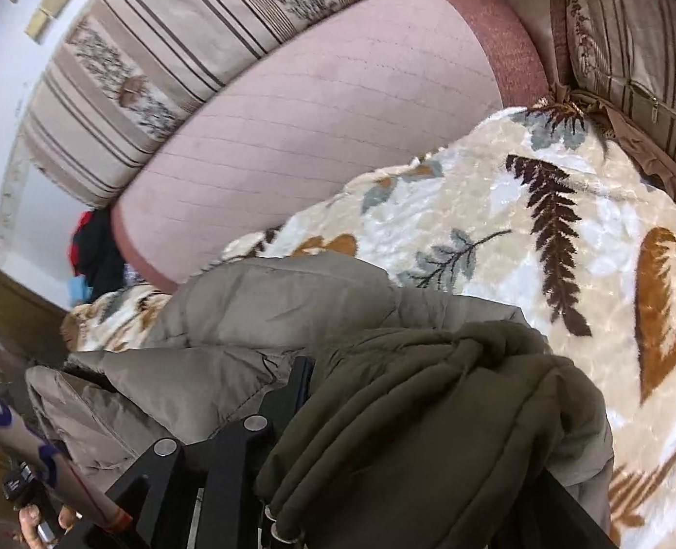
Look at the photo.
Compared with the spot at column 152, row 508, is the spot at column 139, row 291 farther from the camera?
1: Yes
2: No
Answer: 1
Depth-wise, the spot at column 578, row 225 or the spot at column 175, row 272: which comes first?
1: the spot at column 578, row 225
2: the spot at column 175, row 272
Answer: 1
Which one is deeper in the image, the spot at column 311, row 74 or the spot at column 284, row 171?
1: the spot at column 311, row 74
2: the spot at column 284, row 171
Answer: 2
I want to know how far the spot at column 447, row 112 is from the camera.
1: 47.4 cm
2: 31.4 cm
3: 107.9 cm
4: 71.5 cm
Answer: 2
